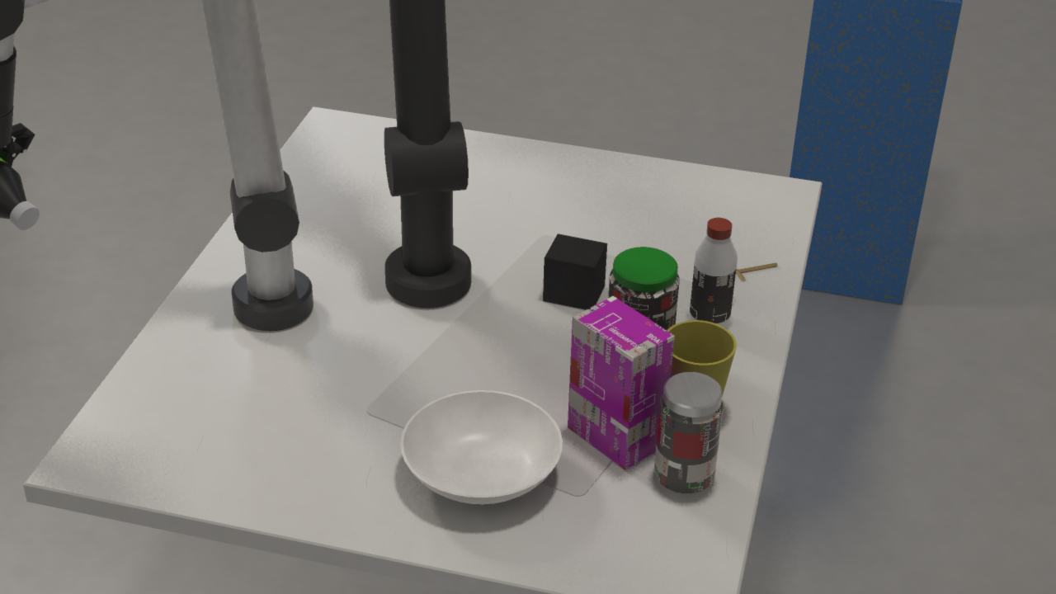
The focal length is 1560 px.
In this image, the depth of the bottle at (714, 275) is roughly 1.89 meters.
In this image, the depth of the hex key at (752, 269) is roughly 2.05 meters.
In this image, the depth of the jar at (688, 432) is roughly 1.65 meters.
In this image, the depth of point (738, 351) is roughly 1.92 meters.
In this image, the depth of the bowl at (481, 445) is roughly 1.76 meters.
